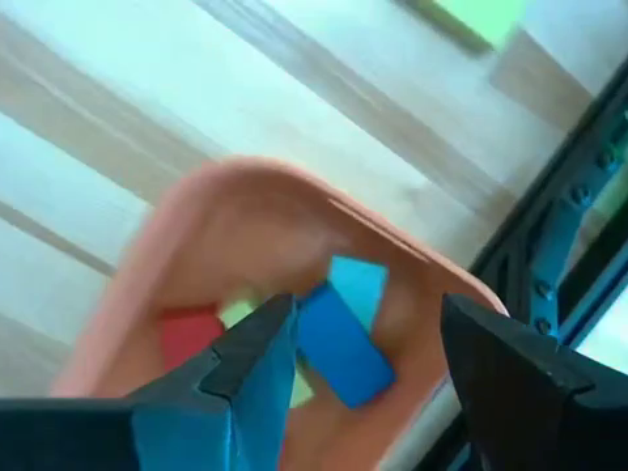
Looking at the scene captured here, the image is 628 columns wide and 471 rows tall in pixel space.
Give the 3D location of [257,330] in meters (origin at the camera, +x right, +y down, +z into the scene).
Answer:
(-0.011, 0.018, 0.083)

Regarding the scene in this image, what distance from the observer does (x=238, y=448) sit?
0.061 meters

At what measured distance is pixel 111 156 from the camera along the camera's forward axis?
204 mm

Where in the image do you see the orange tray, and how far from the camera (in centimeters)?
(182,249), 21.6 centimeters

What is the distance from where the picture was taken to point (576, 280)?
238 millimetres

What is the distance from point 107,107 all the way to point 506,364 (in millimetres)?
197

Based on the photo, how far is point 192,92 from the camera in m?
0.201

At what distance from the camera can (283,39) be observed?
0.199 metres

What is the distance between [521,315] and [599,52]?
143 mm

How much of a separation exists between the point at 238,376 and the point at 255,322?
0.90 inches

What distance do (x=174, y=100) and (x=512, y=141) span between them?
17.1 centimetres

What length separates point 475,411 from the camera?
8.6cm

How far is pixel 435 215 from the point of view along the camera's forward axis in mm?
226

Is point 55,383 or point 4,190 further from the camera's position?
point 55,383

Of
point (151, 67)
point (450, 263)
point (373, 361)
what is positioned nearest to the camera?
point (450, 263)

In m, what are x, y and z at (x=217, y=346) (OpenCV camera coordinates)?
(-0.017, 0.020, 0.076)

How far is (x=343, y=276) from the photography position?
0.710 ft

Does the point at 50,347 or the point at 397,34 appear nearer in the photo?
the point at 397,34
